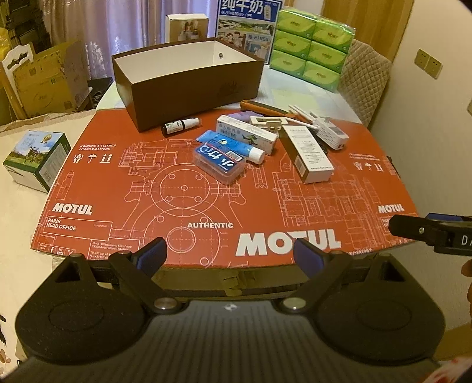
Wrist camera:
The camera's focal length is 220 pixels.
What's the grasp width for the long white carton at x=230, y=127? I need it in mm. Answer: Just about 40 millimeters.
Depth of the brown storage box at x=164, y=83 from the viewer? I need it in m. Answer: 0.390 meters.
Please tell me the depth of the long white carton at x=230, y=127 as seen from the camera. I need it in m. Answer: Roughly 0.434 meters.
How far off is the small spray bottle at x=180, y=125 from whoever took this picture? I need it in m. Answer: It's about 0.444 meters away.
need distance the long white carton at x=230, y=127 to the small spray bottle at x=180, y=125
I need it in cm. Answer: The distance is about 10.5 centimeters.
